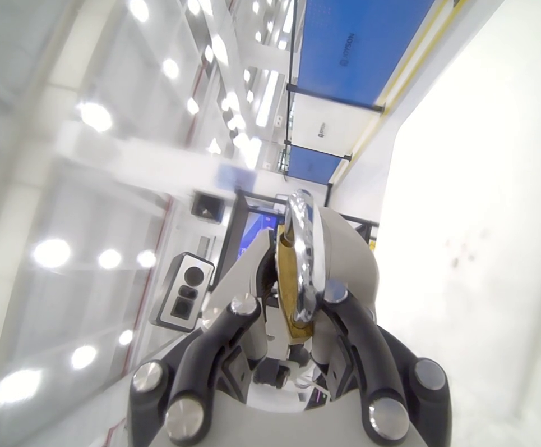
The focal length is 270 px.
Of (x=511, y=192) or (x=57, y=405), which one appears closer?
(x=511, y=192)

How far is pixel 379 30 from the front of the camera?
2.20 meters

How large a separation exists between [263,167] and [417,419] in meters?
5.31

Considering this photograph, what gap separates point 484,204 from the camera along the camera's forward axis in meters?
0.25

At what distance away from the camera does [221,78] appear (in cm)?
482.7

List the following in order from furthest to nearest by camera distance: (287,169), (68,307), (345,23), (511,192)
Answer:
(287,169) → (68,307) → (345,23) → (511,192)

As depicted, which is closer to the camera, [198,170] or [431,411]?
[431,411]

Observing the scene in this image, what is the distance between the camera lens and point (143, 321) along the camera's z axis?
173.70 inches

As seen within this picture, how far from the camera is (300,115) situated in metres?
3.71

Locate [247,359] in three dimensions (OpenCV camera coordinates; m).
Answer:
(-0.008, 0.047, 0.091)

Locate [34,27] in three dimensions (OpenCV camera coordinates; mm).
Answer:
(-1874, -1553, 2187)

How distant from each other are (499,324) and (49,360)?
4.02 meters

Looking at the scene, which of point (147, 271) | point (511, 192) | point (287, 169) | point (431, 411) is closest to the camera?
point (431, 411)

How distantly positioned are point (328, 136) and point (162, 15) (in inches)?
99.31

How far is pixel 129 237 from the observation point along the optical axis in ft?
12.72

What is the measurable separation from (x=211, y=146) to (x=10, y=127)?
3.05m

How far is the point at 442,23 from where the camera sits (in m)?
1.86

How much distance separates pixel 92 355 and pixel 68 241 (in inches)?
66.82

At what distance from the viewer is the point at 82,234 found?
3.08 meters

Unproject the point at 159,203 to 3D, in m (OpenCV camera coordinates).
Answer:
(-1.705, -0.289, 4.340)

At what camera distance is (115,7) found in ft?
8.15

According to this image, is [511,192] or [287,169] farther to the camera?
[287,169]

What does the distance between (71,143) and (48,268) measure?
1.24 metres
